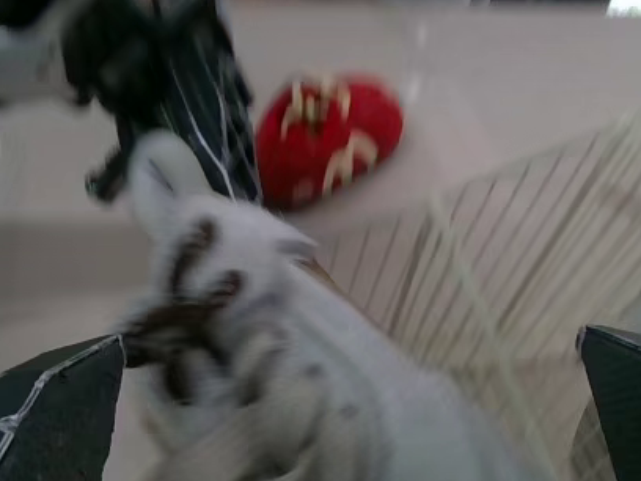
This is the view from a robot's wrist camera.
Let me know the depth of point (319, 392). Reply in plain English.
The estimated depth of point (319, 392) from the camera is 11.1 cm.
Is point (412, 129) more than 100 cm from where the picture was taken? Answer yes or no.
no
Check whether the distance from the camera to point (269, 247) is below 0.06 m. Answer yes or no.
no
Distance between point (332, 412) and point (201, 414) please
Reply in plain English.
The direct distance between point (332, 412) and point (201, 414) works out to 2.5 cm.
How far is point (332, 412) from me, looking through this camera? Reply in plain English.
Point (332, 412) has a depth from the camera of 10.8 cm.
